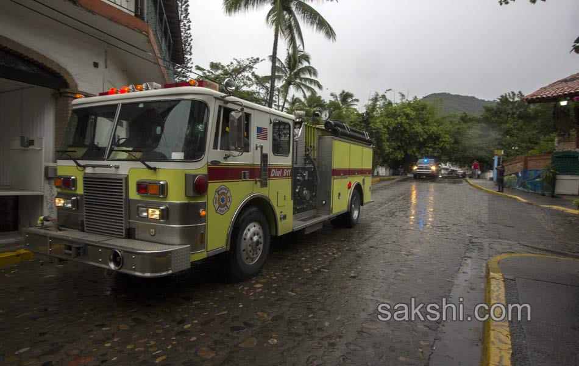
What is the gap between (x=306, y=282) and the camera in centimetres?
483

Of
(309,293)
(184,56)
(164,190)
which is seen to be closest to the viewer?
(164,190)

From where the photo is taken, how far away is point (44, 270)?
5.14m

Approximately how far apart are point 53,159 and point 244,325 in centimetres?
614

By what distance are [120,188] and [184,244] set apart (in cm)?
103

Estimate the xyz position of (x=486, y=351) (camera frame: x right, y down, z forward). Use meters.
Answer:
(1.73, 1.48, 3.07)

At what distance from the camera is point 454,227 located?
8.90 meters

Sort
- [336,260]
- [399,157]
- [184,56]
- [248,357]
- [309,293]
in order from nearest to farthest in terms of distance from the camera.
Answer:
[248,357] → [309,293] → [336,260] → [184,56] → [399,157]

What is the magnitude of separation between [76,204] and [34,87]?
14.8 ft

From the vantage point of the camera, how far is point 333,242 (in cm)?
724

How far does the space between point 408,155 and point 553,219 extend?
3012 cm

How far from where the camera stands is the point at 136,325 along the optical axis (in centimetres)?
353

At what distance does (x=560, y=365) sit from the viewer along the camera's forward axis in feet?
8.98

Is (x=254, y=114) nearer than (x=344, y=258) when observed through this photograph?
Yes

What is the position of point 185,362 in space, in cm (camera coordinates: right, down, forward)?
(-87, 150, 291)

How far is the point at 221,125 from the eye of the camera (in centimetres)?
421

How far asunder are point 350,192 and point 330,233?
1.14 m

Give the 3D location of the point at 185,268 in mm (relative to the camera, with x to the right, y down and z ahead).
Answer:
(-1097, 898, 3682)

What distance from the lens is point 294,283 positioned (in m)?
4.77

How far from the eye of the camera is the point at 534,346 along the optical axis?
3006 millimetres

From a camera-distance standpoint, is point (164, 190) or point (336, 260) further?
point (336, 260)

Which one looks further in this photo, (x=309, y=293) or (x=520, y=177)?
(x=520, y=177)

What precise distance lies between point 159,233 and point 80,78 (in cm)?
572
